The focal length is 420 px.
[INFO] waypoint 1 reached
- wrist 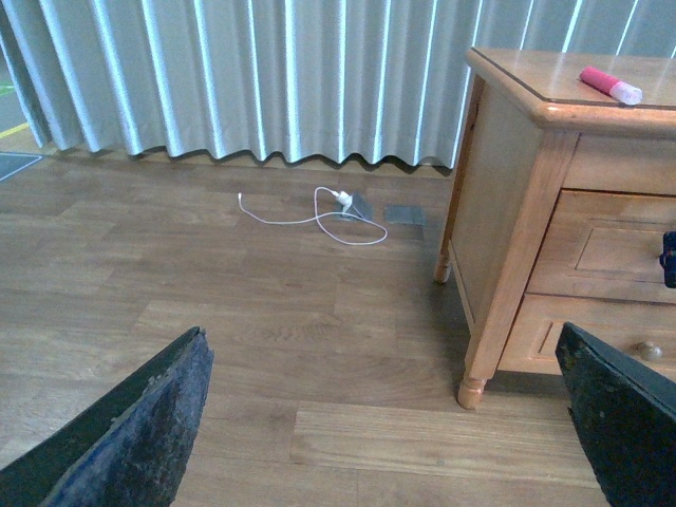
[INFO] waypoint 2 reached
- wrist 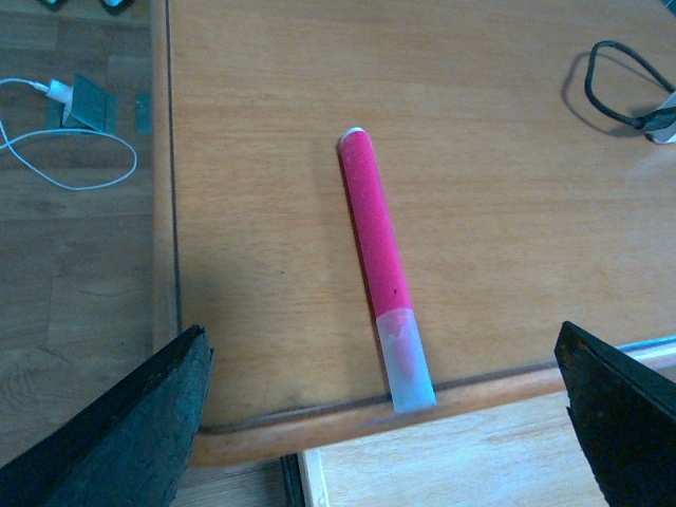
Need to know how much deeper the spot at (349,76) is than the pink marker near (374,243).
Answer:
7.2 cm
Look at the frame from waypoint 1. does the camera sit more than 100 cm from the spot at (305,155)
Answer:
yes
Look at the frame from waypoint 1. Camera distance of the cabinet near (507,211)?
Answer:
53.3 cm
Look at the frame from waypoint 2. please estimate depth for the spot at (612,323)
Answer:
20.0 cm
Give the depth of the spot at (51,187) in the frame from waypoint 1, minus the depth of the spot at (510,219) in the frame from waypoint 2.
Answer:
115.5 cm
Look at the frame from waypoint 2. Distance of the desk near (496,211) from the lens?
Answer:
21.9 cm
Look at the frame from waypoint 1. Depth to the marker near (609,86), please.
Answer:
43.8 cm
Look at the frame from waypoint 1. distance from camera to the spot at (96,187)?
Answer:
138.5 cm
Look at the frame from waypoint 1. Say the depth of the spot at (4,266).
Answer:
102.0 cm
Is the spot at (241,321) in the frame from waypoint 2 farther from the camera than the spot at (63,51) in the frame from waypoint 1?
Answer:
no
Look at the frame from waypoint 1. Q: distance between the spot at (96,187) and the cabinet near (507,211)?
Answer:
133.7 cm
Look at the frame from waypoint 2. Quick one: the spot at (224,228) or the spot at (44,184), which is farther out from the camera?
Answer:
the spot at (44,184)
